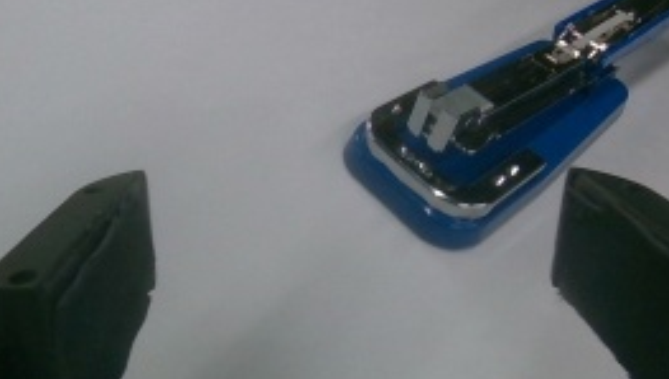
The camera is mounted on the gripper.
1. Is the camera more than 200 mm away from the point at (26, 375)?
No.
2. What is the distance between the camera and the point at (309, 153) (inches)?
7.9 in.
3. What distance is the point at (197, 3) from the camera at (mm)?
247 mm.
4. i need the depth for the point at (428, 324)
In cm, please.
16.4 cm.
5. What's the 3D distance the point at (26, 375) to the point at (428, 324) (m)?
0.120 m.
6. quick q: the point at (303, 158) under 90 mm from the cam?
No.
